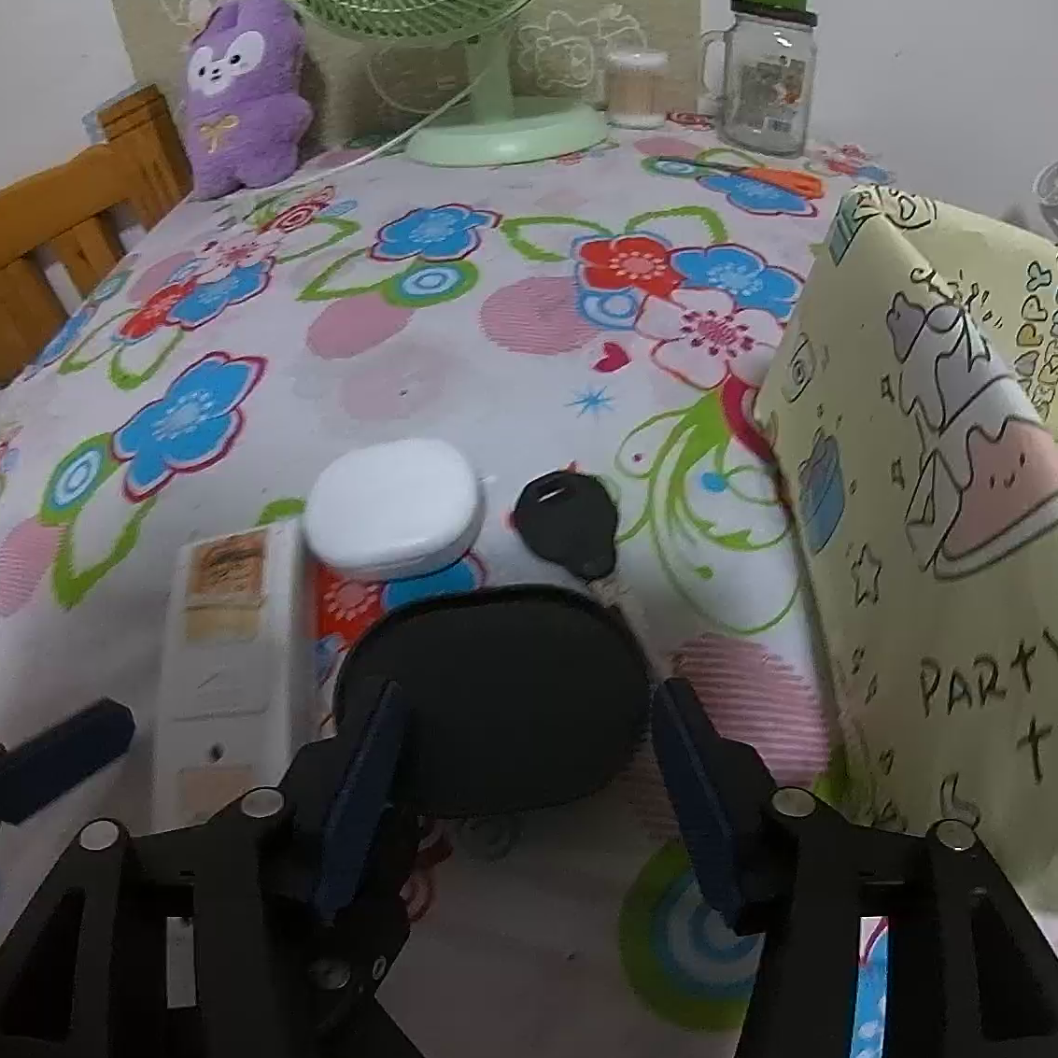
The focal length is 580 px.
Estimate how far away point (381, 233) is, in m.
0.307
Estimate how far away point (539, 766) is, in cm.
11.1
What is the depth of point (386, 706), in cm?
10.5
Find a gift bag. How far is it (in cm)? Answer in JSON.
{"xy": [996, 559], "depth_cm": 6.7}
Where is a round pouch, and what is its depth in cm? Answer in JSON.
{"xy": [501, 700], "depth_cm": 11.9}
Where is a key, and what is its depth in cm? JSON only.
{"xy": [564, 518], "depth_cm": 17.3}
